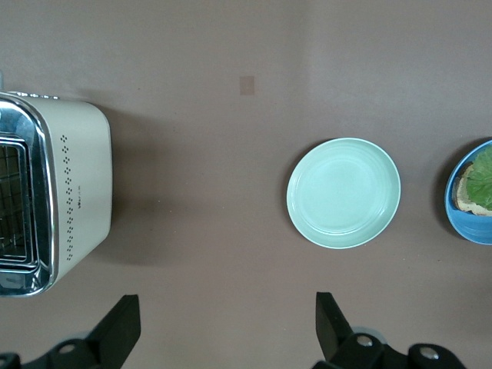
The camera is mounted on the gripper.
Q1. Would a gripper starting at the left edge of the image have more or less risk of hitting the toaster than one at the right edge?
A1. More.

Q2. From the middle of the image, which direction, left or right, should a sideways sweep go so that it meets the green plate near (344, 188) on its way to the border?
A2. Right.

